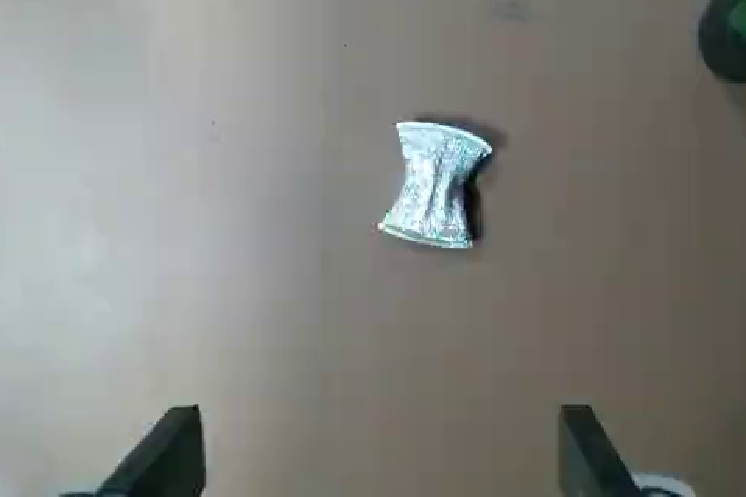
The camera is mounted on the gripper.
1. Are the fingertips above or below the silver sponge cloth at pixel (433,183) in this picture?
Below
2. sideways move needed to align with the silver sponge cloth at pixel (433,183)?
Right 2.1 cm
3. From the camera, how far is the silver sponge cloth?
~59.2 cm
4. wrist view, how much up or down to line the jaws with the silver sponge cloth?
Up 2.1 cm
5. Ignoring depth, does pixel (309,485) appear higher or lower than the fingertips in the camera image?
Lower
